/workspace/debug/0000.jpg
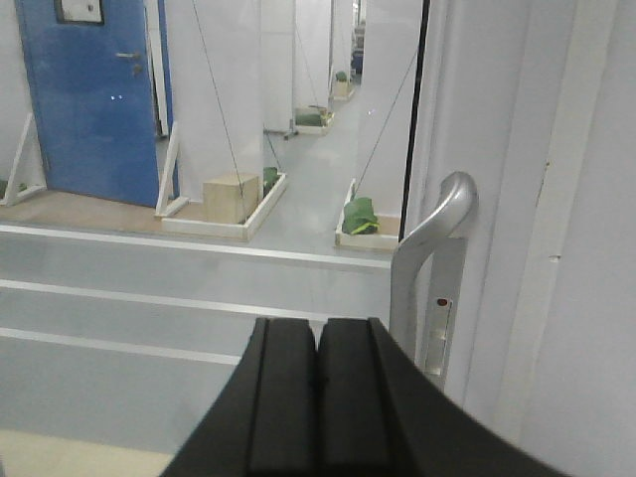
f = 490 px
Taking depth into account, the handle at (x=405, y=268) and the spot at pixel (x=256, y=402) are 0.332 m apart.
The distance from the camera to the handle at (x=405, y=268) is 0.406 m.
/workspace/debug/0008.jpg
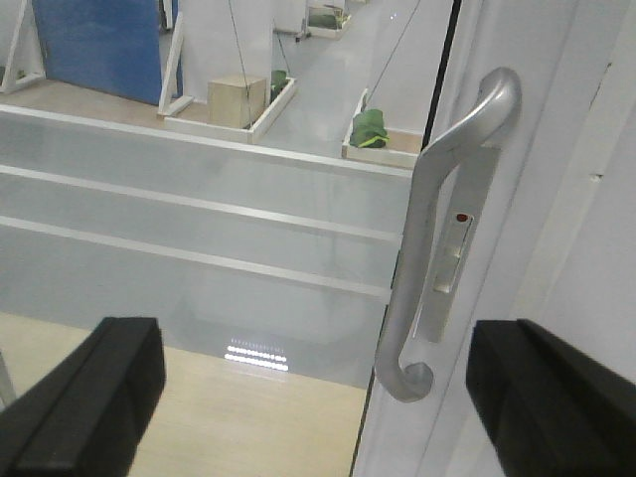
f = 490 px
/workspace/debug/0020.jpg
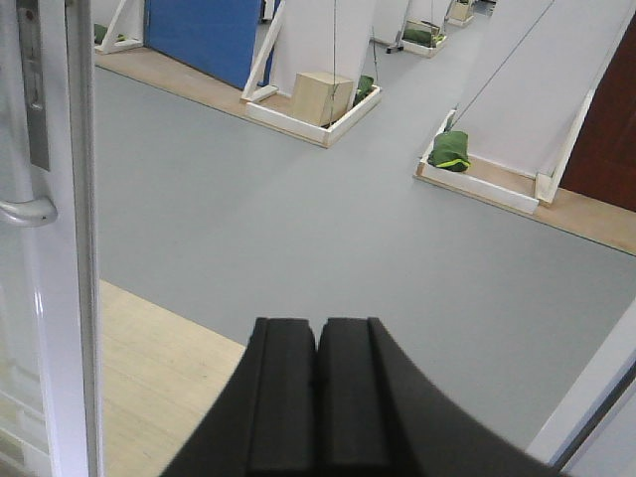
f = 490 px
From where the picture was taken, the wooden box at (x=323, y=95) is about 2.631 m away.
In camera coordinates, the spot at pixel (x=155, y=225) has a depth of 1.810 m.
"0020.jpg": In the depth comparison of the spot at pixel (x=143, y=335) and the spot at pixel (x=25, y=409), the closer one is the spot at pixel (x=25, y=409).
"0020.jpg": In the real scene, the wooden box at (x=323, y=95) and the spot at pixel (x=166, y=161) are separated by 0.914 m, point to point.
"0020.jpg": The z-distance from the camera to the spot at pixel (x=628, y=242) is 2.394 m.
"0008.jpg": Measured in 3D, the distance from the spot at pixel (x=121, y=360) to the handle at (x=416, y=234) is 0.316 m.
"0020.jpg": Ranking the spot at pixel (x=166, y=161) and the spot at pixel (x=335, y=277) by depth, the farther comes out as the spot at pixel (x=166, y=161).
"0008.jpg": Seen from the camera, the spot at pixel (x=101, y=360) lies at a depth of 0.097 m.
